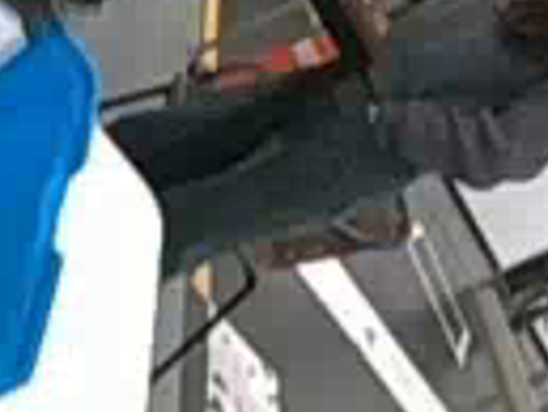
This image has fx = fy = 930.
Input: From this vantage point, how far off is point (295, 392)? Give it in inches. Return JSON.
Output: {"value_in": 129.9}
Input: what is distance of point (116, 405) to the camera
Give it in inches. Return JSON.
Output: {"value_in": 27.2}
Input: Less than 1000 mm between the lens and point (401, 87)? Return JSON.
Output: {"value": false}
